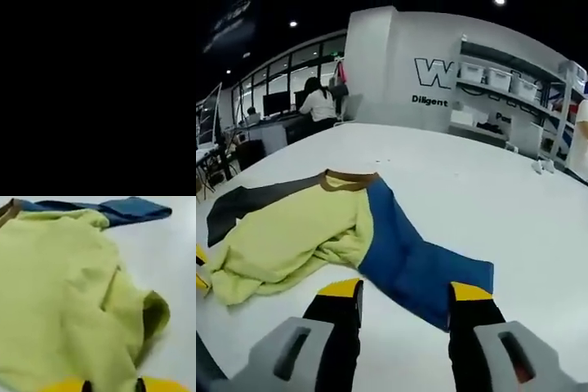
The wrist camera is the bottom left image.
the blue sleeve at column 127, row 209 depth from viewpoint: 14.0in
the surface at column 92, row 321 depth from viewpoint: 5.4in
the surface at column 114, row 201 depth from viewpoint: 15.3in
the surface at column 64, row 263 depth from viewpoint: 8.9in
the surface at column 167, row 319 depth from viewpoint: 6.1in
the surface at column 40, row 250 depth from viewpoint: 9.8in
